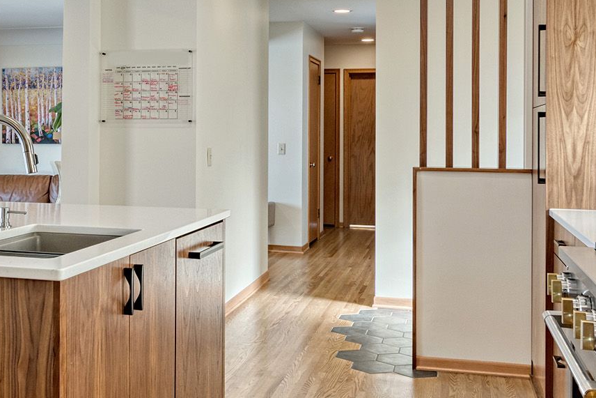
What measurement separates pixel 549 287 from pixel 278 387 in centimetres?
174

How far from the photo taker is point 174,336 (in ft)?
8.64

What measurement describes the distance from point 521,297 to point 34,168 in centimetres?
252

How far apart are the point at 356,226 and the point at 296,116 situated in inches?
111

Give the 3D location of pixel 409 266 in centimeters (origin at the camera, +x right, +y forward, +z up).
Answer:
(77, 592, -48)

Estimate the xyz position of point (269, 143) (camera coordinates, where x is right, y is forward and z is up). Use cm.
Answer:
(-30, 819, 55)

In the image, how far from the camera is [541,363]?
356 centimetres

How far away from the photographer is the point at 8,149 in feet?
29.4

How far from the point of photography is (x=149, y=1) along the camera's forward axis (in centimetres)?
478

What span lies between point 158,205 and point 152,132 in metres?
0.47

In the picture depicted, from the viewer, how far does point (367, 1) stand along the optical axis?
7.19 meters

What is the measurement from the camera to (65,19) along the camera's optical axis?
472 centimetres

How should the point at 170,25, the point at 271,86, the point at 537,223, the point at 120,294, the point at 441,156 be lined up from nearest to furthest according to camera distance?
the point at 120,294
the point at 537,223
the point at 170,25
the point at 441,156
the point at 271,86

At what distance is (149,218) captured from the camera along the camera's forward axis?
2.88 m

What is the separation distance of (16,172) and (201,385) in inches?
268

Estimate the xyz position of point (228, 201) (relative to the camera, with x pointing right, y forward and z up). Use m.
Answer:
(-0.48, 5.48, -0.02)

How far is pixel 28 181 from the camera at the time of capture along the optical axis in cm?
841

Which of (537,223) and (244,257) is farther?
(244,257)

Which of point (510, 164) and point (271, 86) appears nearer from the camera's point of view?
point (510, 164)

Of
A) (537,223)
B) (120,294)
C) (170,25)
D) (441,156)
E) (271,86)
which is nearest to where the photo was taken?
(120,294)

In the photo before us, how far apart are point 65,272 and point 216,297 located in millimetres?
1395

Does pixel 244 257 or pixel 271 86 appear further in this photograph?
pixel 271 86

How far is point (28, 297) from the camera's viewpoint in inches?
71.0
